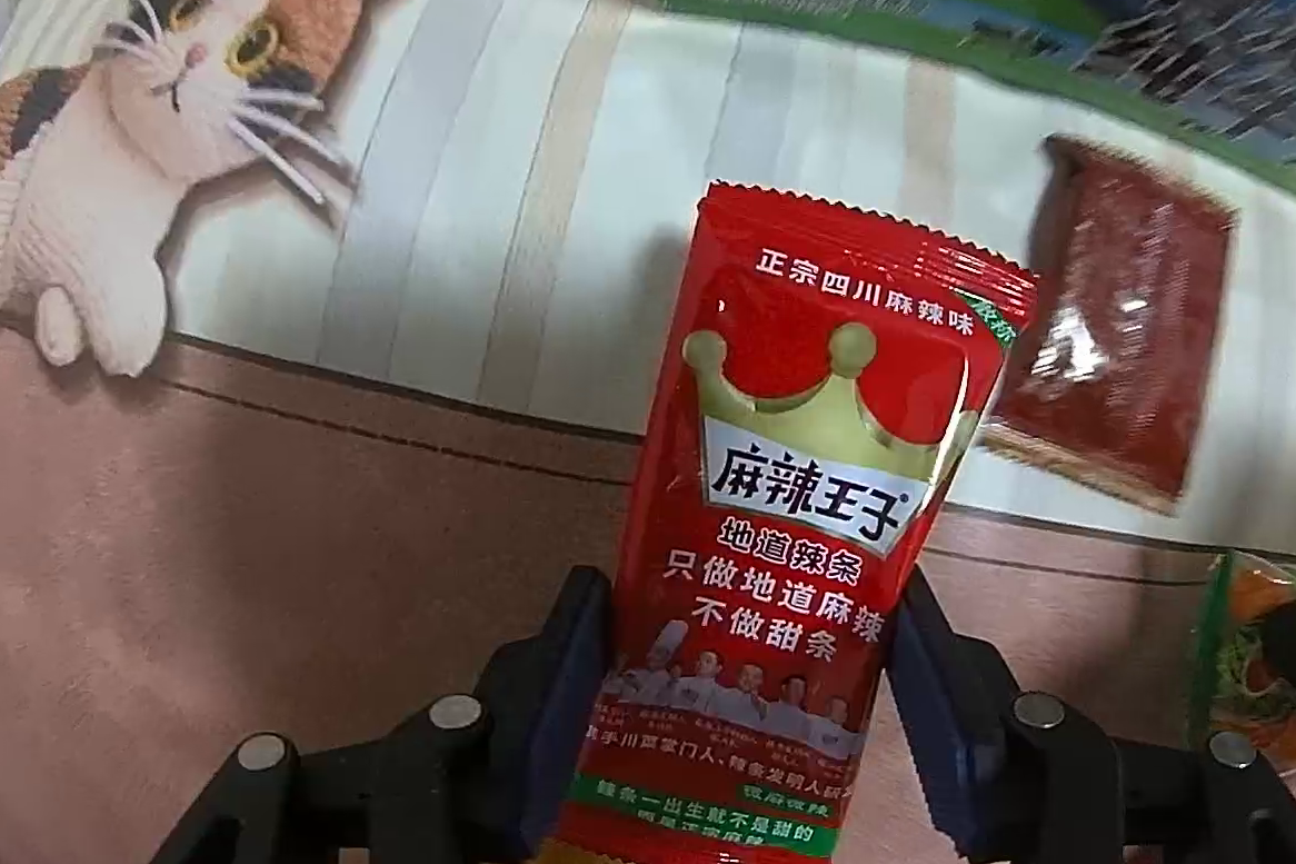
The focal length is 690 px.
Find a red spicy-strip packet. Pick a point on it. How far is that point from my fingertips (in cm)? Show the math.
Where the fingertips would meet: pixel (739, 583), depth ≈ 13.1 cm
Red spicy-strip packet: pixel (807, 535), depth ≈ 10.3 cm
Ahead = object depth − fingertip depth = 10.3 − 13.1 = -2.8 cm
Right of the fingertips ≈ 1.0 cm
Down from the fingertips ≈ -1.5 cm
Straight-line distance = √(ahead² + right² + down²) = √((-2.8)² + 1.0² + (-1.5)²) = 3.3 cm
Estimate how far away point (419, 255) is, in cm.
17.3
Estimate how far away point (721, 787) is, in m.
0.098
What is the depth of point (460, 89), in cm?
17.3
